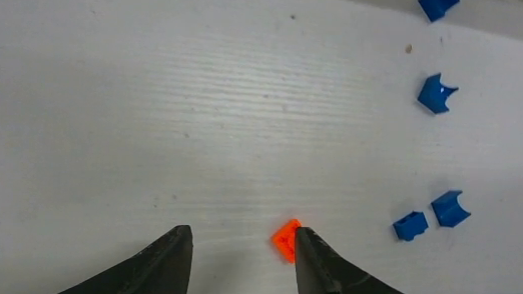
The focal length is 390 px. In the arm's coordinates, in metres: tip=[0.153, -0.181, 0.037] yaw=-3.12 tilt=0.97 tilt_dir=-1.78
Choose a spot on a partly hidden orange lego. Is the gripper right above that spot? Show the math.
Partly hidden orange lego: pixel (283, 239)
Where the gripper would land: (226, 230)
Gap right in the image ≈ 0.028 m
Gap up in the image ≈ -0.006 m
Image right, in the arm's axes = (cos(yaw), sin(yaw)) = (cos(-3.12), sin(-3.12)) = (-1.000, -0.022)
Image up, in the arm's axes = (-sin(yaw), cos(yaw)) = (0.022, -1.000)
Move = gap right × image right + gap up × image up = 0.028 × (-1.000, -0.022) + (-0.006) × (0.022, -1.000) = (-0.028, 0.005) m
Target = tip + move = (0.153, -0.181) + (-0.028, 0.005) = (0.125, -0.176) m
Distance to move = √((-0.028)² + 0.005²) = 0.028 m
Lined up (within 0.02 m)? 0.028 ≥ 0.02, so no
